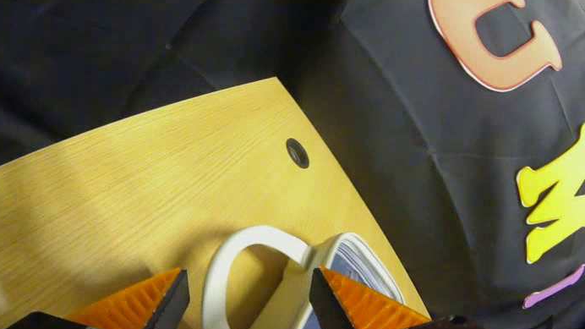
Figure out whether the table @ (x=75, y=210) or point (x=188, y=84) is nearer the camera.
table @ (x=75, y=210)
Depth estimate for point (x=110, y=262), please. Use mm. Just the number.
113
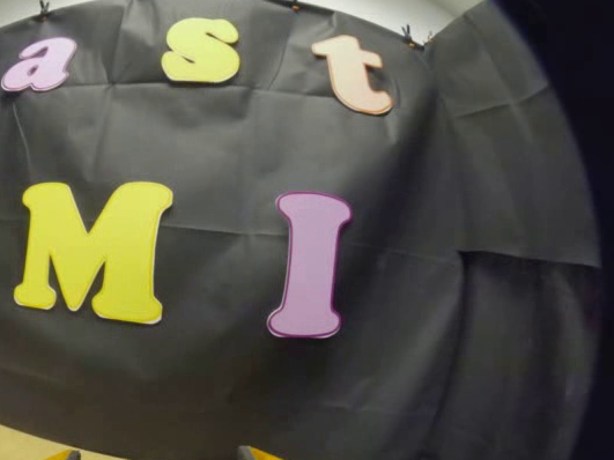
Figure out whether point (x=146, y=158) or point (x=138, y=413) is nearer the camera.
point (x=138, y=413)
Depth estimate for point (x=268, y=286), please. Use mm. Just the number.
707
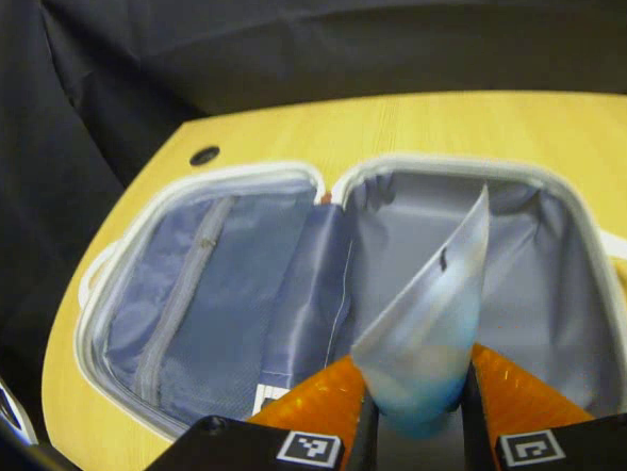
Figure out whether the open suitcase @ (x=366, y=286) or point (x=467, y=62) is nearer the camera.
open suitcase @ (x=366, y=286)
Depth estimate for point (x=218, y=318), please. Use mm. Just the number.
237
